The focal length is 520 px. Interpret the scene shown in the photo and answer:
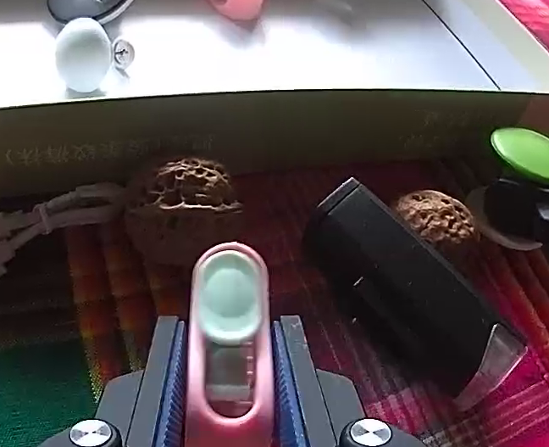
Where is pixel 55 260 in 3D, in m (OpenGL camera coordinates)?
(-0.060, -0.011, -0.134)

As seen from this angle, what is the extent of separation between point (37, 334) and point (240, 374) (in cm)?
5.6

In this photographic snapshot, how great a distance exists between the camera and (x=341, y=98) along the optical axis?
149 millimetres

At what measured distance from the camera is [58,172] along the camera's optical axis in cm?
13.8

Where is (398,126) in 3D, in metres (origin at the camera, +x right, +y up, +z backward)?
(0.041, 0.032, -0.168)

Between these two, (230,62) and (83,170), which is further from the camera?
(230,62)

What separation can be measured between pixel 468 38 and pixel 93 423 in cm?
25.3

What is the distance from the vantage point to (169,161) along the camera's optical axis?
5.08 inches

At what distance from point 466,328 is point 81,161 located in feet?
0.361

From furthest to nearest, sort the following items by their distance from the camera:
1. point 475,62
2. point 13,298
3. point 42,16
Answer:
1. point 475,62
2. point 42,16
3. point 13,298

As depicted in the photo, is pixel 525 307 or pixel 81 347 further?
pixel 525 307

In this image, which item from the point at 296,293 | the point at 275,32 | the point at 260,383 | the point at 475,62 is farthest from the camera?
the point at 475,62

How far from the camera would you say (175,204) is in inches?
4.98

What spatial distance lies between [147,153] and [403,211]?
0.074 meters

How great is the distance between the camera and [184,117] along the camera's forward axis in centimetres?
13.6

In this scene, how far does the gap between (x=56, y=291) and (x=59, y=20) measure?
121 mm

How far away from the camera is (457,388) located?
0.120 m

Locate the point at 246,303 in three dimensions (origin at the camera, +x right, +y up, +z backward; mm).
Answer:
(-6, -17, -113)

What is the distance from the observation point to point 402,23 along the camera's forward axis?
0.255 meters

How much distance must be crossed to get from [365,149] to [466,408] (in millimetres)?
89

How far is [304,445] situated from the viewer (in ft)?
0.257

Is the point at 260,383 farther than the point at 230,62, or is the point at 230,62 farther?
the point at 230,62

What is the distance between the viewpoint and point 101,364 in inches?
4.75
